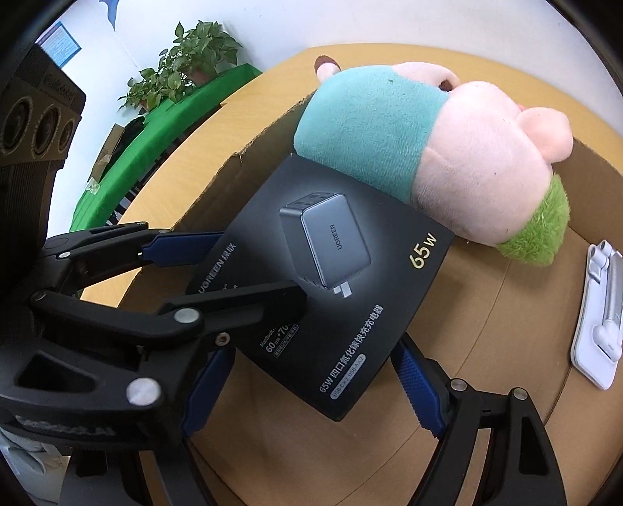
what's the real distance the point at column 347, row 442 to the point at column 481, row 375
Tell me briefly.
Roughly 8.8 centimetres.
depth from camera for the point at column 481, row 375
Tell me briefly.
10.4 centimetres or so.
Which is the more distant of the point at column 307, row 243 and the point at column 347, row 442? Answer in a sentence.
The point at column 347, row 442 lies farther out.
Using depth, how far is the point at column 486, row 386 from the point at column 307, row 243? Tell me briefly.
13.0 centimetres
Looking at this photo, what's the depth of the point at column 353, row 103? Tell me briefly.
Maybe 9.5 centimetres.
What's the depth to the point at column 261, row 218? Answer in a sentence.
The depth is 10.8 centimetres.
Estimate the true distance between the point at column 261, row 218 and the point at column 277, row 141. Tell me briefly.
About 6.1 centimetres apart.
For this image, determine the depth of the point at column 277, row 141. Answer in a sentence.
It's about 13.3 centimetres away.
